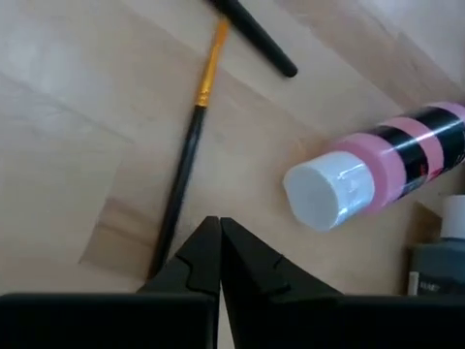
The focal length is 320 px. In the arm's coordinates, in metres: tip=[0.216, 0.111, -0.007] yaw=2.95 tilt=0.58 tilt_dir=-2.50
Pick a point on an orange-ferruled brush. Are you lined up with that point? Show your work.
Orange-ferruled brush: at (189, 159)
Spot straight below the gripper: (204, 226)
Error right in the picture ≈ -0.007 m
Error up in the picture ≈ 0.025 m
Picture right, in the arm's axes = (cos(yaw), sin(yaw)) = (cos(2.95), sin(2.95)) = (-0.982, 0.190)
Picture up, in the arm's axes = (-sin(yaw), cos(yaw)) = (-0.190, -0.982)
Move = error right * picture right + error up * picture up = -0.007 * (-0.982, 0.190) + 0.025 * (-0.190, -0.982) = (0.002, -0.026) m
Target = tip + move = (0.216, 0.111) + (0.002, -0.026) = (0.218, 0.085) m
Distance to move = sqrt(0.002^2 + (-0.026)^2) = 0.026 m
Lined up (within 0.02 m)? 0.026 >= 0.02, so no
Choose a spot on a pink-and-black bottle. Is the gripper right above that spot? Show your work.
Pink-and-black bottle: at (384, 166)
Spot straight below the gripper: (204, 226)
Error right in the picture ≈ 0.062 m
Error up in the picture ≈ 0.023 m
Picture right, in the arm's axes = (cos(yaw), sin(yaw)) = (cos(2.95), sin(2.95)) = (-0.982, 0.190)
Picture up, in the arm's axes = (-sin(yaw), cos(yaw)) = (-0.190, -0.982)
Move = error right * picture right + error up * picture up = 0.062 * (-0.982, 0.190) + 0.023 * (-0.190, -0.982) = (-0.065, -0.011) m
Target = tip + move = (0.216, 0.111) + (-0.065, -0.011) = (0.151, 0.100) m
Distance to move = sqrt((-0.065)^2 + (-0.011)^2) = 0.066 m
Lined up (within 0.02 m)? 0.066 >= 0.02, so no
